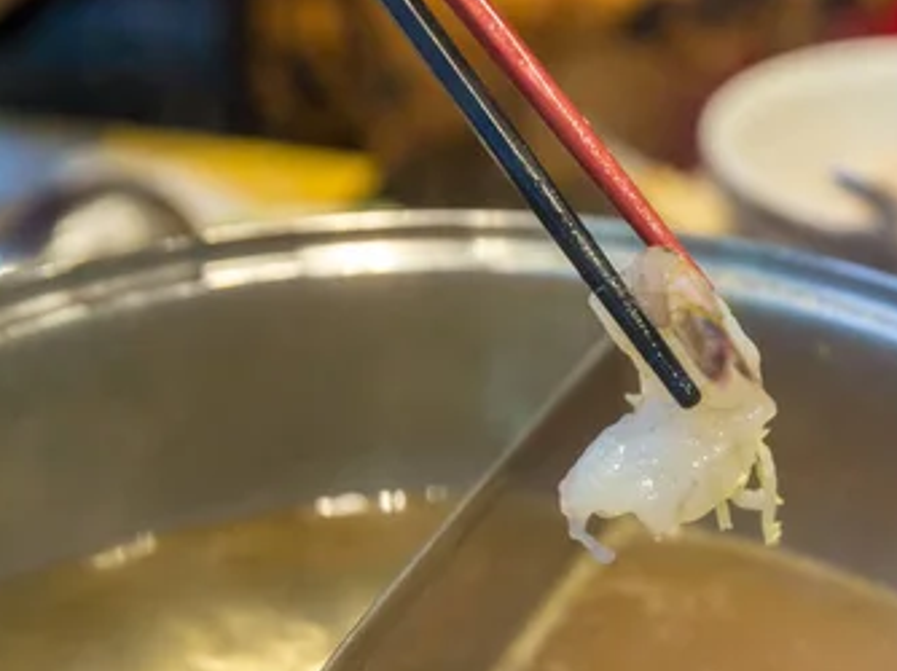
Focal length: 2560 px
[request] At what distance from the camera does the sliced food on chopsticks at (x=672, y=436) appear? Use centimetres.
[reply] 55.1
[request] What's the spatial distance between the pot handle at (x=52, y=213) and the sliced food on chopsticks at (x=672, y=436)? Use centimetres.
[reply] 26.4
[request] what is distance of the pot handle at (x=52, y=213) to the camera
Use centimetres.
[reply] 73.4
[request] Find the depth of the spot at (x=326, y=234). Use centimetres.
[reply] 65.6
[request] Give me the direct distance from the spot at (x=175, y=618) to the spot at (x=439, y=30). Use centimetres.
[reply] 18.3
